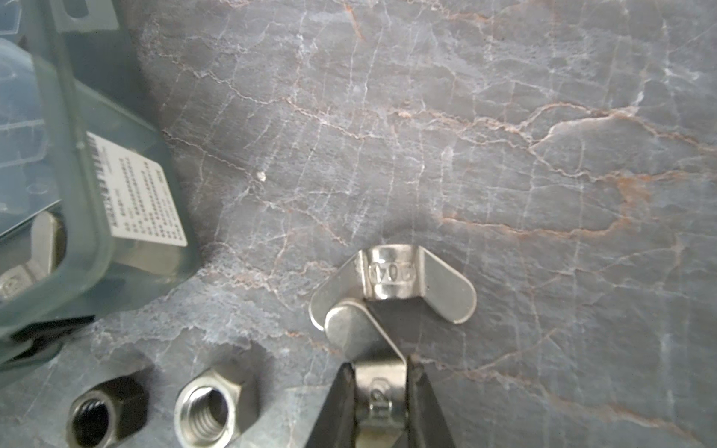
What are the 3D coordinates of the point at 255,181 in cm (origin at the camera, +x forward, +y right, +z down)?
(12.7, -4.4, -1.7)

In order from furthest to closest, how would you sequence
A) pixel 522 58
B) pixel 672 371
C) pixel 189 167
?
pixel 189 167
pixel 522 58
pixel 672 371

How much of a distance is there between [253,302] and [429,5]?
141mm

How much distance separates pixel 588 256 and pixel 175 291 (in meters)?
0.16

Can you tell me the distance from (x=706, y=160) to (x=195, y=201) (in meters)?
0.20

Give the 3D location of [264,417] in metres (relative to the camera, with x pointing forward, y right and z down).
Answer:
(0.110, -0.034, 0.066)

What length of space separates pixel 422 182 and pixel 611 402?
9.1 centimetres

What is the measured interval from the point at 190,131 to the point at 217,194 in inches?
1.34

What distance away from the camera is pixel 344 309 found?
9.0cm

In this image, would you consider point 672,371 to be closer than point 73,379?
Yes

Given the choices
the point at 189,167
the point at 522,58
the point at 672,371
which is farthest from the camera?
the point at 189,167

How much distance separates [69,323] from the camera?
4.26 inches

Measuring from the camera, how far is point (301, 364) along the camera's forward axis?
0.11 metres

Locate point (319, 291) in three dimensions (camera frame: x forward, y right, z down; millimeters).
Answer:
(102, -13, 22)

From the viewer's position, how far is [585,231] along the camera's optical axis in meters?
0.10

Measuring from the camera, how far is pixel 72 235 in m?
0.08

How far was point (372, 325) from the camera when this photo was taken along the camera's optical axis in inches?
3.45

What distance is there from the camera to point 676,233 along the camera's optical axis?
0.09m

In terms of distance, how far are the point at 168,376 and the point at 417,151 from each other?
128 mm

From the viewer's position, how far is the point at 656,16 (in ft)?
0.34

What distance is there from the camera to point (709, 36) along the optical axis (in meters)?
0.10

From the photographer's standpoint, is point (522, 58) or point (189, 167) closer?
point (522, 58)

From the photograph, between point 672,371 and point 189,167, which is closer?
point 672,371
